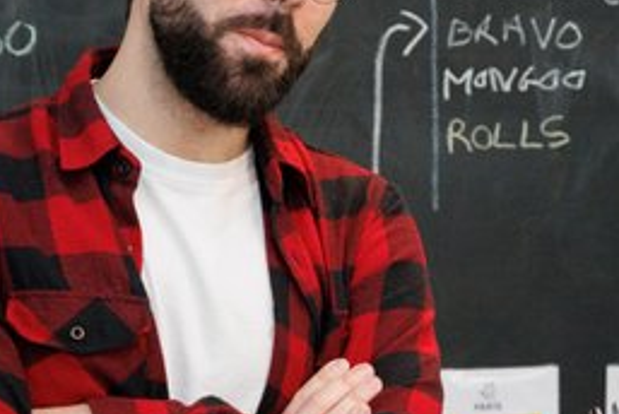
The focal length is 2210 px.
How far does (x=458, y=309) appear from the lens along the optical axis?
354cm

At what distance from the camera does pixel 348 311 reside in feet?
7.87

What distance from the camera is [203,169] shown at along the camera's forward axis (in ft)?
7.73

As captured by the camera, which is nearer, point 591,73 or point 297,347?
point 297,347

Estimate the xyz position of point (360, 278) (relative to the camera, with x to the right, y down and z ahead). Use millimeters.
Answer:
(56, 78, 2424)

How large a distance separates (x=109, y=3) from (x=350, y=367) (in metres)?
1.20

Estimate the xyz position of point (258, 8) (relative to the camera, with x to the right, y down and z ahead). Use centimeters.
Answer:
(-5, -21, 235)

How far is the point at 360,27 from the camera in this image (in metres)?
3.51

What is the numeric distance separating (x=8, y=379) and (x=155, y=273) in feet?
0.69

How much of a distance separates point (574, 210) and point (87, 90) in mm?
1415

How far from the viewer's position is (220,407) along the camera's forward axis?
7.12 ft

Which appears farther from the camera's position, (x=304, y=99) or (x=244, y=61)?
(x=304, y=99)

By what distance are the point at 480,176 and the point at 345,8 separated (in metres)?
0.35

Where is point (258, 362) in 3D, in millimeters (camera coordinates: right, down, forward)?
(-53, 161, 2291)

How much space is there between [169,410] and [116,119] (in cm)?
37

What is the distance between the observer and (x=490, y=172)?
11.7 ft

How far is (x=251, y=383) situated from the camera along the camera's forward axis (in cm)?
229

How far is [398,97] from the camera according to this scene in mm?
3528

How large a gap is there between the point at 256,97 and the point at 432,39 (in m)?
1.26

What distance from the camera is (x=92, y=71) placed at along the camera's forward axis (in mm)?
2467

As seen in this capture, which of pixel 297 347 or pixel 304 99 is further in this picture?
pixel 304 99
